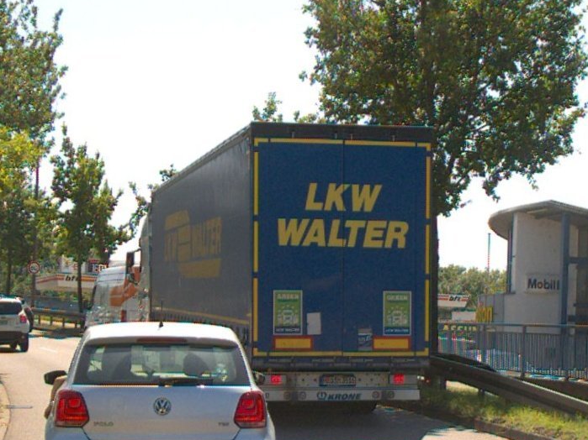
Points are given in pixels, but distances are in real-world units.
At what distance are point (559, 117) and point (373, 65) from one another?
11.5ft

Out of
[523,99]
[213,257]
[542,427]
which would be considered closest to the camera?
[542,427]

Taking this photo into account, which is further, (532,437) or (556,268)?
(556,268)

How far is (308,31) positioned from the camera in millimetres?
26498

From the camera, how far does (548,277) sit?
164 feet

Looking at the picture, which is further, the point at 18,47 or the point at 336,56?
the point at 18,47

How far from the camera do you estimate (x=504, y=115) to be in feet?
85.4

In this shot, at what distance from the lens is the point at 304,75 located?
86.1 feet

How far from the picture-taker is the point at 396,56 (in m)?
25.1

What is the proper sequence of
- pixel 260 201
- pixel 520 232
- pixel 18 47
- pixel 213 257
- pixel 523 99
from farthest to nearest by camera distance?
pixel 520 232
pixel 18 47
pixel 523 99
pixel 213 257
pixel 260 201

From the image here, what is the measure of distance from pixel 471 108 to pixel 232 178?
17.1 feet

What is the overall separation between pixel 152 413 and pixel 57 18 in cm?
2526

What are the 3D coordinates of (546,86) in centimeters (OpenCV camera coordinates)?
(466, -235, 2543)

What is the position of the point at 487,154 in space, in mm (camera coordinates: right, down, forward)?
(3366, -1085, 23870)

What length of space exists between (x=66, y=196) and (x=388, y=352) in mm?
41838

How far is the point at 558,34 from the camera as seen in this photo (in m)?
24.0

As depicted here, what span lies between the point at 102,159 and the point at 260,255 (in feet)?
141

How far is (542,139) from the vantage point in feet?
76.9

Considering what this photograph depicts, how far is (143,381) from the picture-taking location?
10505mm

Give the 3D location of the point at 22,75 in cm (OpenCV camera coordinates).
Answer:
(-634, -322, 3187)

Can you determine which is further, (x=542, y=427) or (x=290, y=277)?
(x=290, y=277)

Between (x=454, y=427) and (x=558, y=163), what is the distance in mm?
6660

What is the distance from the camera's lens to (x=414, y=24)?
998 inches
